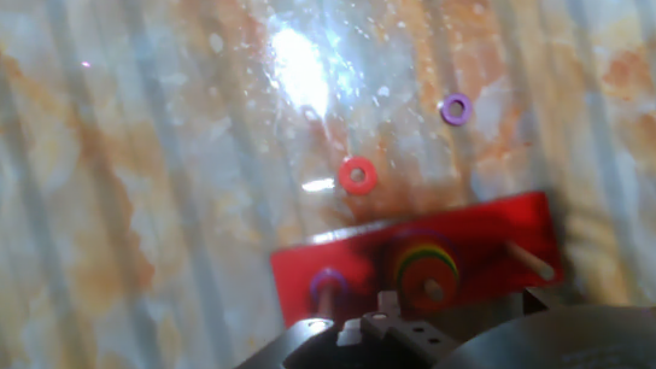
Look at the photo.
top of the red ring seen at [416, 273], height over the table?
Its top is 0.058 m up.
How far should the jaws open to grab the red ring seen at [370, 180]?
About 0.024 m, judging by the image.
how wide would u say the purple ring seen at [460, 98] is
Maybe 0.020 m.
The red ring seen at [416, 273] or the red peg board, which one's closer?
Closer: the red ring
